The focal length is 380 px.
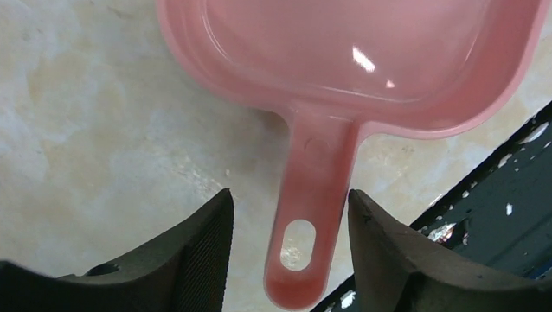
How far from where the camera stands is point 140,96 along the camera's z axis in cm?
17.3

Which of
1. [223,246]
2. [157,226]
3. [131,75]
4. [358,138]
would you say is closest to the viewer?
[223,246]

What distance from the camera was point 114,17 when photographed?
0.163 m

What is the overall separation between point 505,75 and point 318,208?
0.093 metres

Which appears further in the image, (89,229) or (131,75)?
(89,229)

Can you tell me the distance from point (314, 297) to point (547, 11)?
0.477ft

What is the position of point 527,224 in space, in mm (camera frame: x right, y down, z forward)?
(127, 35, 183)

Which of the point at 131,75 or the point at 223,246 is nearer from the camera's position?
the point at 223,246

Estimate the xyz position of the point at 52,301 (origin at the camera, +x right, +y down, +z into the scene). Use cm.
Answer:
(-2.4, 1.6, 4.2)

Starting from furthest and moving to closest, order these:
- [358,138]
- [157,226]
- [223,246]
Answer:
[157,226] > [358,138] > [223,246]

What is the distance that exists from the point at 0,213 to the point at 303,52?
0.173m

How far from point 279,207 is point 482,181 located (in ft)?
0.342

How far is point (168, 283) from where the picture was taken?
0.229 ft

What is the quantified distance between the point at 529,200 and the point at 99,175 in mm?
213

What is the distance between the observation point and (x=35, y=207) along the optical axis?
0.194 meters

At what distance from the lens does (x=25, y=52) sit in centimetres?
16.9

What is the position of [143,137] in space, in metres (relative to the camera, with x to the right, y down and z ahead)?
(-0.063, -0.009, 0.179)

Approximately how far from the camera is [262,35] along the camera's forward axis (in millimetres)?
162

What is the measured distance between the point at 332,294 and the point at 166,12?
161mm

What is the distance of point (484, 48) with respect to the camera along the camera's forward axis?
0.155 meters

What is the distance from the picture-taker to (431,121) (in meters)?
0.157

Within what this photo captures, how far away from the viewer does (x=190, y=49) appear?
15.4 cm

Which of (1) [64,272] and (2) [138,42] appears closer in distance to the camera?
(2) [138,42]
